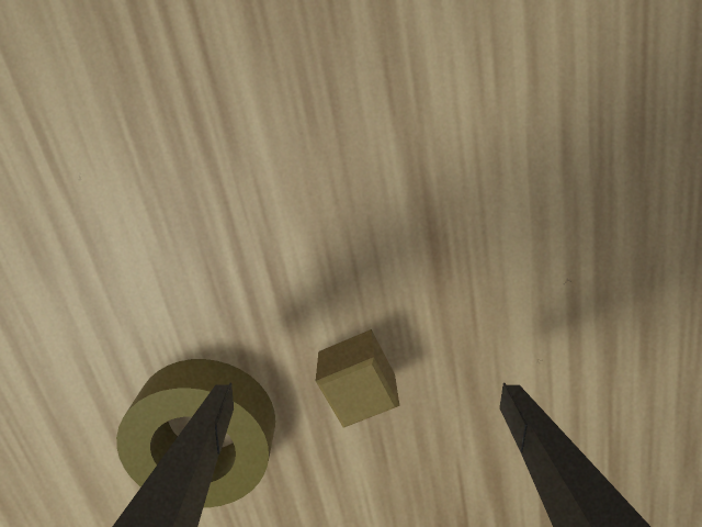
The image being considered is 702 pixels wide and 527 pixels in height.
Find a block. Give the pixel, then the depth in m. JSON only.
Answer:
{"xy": [357, 379], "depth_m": 0.170}

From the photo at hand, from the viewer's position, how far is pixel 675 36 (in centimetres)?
15.2

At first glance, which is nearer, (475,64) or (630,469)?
(475,64)

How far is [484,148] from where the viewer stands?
0.539 ft

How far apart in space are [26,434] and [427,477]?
17.0 cm

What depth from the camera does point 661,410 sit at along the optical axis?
0.667 feet

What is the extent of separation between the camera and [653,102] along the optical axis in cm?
15.9

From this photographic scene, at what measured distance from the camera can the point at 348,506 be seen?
22.2cm

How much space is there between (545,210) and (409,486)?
0.13m

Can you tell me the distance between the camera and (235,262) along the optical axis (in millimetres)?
179

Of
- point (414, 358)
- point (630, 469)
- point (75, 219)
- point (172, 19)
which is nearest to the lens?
point (172, 19)

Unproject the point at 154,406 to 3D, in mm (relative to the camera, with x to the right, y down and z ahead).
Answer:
(-71, 52, 178)

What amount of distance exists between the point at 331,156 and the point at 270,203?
27 mm

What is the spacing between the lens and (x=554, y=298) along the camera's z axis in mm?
184

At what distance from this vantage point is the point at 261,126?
0.16 m

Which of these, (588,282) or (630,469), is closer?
(588,282)

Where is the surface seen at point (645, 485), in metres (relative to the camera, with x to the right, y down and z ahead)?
(0.130, 0.098, 0.218)

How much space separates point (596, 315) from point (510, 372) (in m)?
0.04
